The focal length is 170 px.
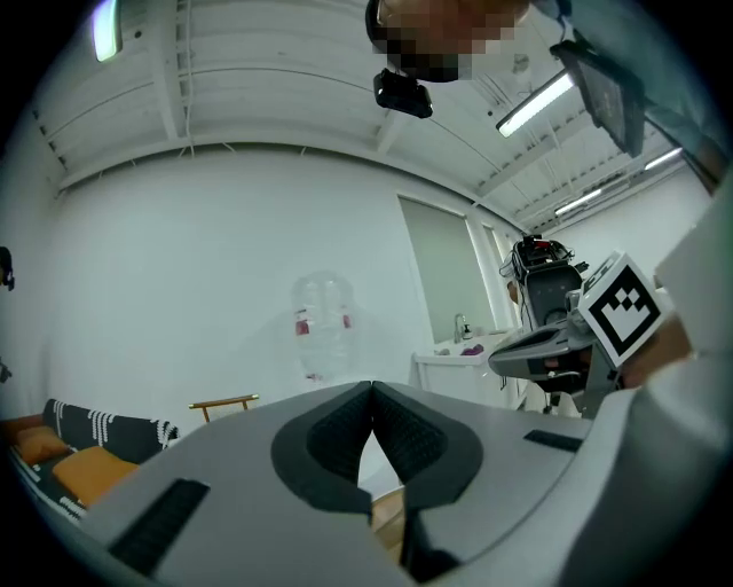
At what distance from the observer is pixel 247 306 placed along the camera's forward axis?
910 millimetres

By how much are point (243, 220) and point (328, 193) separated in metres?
0.722

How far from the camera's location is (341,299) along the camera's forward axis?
0.785m

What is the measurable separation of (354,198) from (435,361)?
1.479 meters

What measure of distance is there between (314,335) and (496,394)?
1.190m

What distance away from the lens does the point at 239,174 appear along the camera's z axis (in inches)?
41.75

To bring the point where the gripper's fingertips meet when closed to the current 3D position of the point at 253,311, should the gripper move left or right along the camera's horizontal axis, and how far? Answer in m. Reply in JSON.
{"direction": "left", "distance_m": 0.684}

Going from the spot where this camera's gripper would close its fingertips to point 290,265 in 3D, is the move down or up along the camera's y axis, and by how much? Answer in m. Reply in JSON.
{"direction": "up", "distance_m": 0.244}

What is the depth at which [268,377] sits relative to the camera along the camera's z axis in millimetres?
858

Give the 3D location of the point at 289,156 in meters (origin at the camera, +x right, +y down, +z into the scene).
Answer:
(-0.737, -1.304, 1.292)

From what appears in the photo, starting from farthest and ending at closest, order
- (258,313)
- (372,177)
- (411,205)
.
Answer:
(411,205) > (372,177) > (258,313)

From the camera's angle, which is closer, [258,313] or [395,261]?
[258,313]

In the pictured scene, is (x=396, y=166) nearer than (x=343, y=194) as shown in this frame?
No

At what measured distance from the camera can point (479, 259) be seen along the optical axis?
227.5 centimetres

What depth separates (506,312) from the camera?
79.34 inches

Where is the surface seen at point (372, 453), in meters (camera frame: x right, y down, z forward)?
(0.025, 0.707, 0.604)

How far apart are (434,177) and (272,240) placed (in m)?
1.995

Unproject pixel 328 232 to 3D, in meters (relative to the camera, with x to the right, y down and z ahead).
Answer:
(-0.295, -0.470, 1.244)

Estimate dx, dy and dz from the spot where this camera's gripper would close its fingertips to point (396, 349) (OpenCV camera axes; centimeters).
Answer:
(20.9, 34.9, 111.1)

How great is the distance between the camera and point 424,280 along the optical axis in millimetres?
1567

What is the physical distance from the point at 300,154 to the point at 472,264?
7.868 ft

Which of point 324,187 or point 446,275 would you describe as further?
point 446,275

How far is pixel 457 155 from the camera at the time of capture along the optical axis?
65.55 inches

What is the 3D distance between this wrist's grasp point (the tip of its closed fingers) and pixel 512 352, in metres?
0.210

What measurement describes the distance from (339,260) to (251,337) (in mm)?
765

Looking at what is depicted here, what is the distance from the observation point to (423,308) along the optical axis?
1.412 meters

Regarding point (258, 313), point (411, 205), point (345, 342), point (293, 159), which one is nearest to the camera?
point (345, 342)
